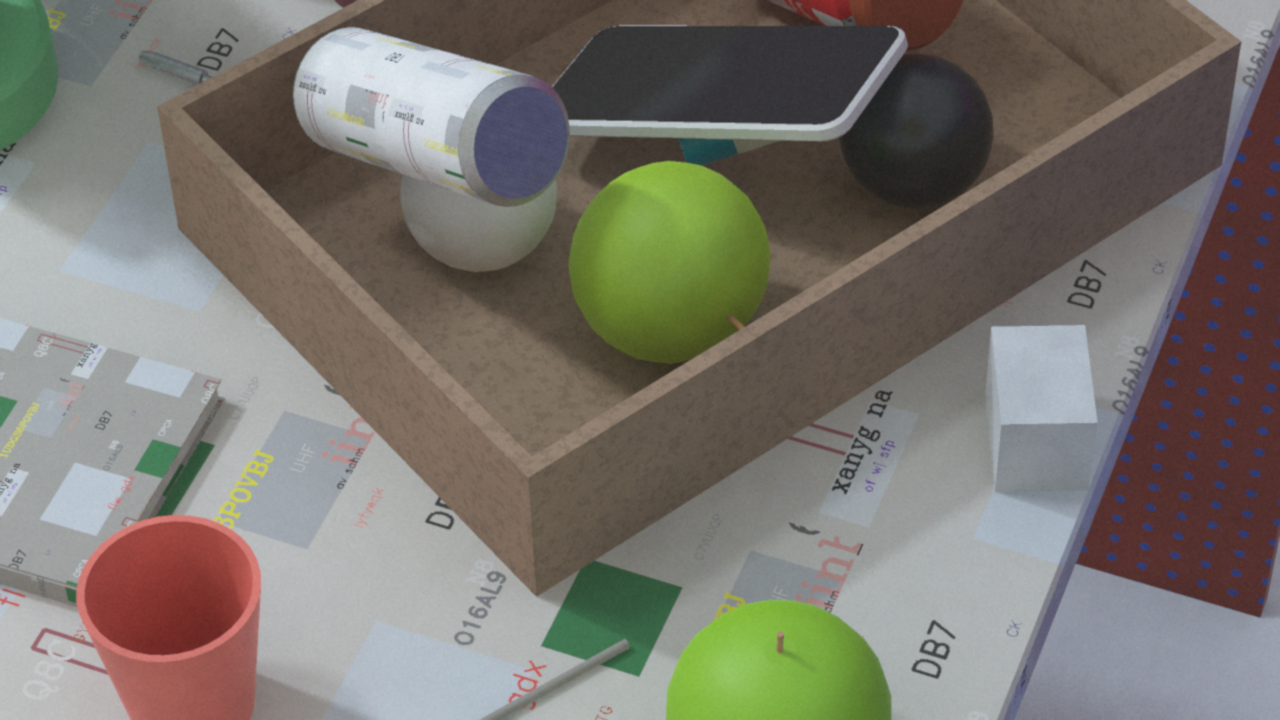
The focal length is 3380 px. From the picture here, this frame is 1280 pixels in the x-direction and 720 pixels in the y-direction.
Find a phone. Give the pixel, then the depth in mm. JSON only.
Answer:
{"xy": [727, 81], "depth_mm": 1446}

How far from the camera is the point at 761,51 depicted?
57.40 inches

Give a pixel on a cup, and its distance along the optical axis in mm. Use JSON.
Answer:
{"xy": [175, 611], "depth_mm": 1305}

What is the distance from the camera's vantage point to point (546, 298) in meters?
1.44

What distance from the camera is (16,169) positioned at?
4.938 ft

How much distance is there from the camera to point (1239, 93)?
1.52 metres

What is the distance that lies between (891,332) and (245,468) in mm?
272

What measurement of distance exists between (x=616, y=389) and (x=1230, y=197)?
2.662 feet

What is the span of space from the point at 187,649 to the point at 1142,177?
18.01 inches

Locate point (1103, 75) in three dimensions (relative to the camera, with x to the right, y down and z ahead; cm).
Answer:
(20.9, -12.8, 152.1)

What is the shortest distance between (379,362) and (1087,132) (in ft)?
1.01

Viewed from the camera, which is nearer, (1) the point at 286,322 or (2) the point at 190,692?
(2) the point at 190,692

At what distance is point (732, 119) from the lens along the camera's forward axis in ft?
4.66

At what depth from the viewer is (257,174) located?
147.9 cm

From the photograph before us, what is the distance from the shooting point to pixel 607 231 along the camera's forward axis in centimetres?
136.8

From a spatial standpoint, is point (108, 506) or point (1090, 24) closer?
point (108, 506)

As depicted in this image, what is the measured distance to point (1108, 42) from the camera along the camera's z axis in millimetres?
1505

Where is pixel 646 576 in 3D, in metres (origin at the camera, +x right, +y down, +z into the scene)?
(0.003, 0.086, 1.348)
